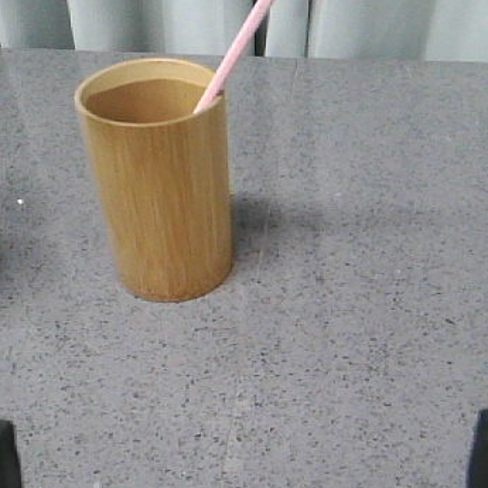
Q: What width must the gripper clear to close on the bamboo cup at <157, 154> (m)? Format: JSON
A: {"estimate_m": 0.074}
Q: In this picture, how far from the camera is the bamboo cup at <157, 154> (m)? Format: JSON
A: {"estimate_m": 0.363}
